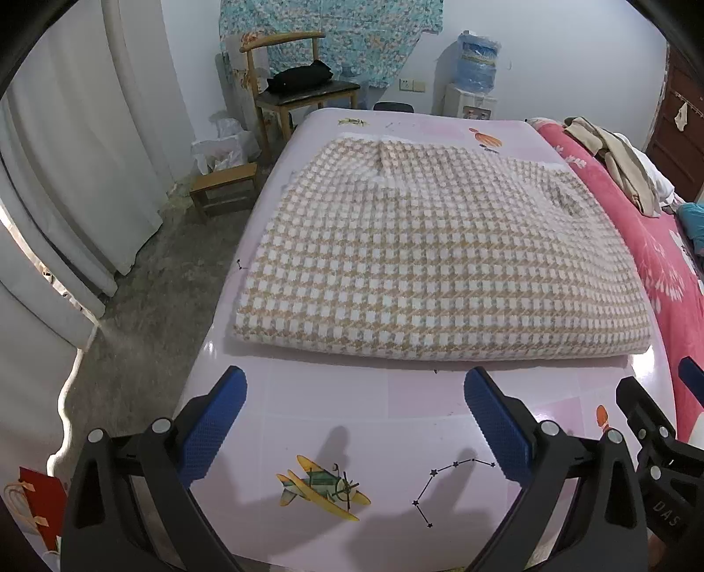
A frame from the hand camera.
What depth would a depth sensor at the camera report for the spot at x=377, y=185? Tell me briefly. 28 centimetres.
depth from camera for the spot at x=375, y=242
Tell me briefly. 24 centimetres, roughly.
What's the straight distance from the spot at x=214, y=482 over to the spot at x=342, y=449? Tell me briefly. roughly 11 centimetres
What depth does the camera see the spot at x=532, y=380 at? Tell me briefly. Maybe 18 centimetres.
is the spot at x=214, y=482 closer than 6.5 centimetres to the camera no
